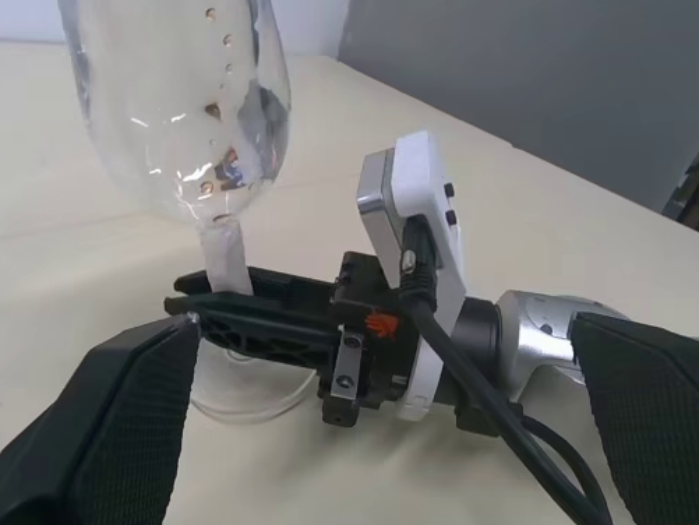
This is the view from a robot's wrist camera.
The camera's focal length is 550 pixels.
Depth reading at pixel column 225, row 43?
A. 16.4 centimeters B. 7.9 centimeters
A
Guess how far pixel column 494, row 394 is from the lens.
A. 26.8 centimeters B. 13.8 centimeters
B
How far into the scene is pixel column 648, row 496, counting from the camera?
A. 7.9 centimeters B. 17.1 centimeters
A
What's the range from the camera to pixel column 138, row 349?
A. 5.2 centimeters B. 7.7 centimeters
B
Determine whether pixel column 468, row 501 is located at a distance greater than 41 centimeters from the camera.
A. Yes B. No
B
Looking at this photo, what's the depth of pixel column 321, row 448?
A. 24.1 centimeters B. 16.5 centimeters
A
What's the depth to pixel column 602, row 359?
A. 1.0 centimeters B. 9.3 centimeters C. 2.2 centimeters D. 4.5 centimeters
B
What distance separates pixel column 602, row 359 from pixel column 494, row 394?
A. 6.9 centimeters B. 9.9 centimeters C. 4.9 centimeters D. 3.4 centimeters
C
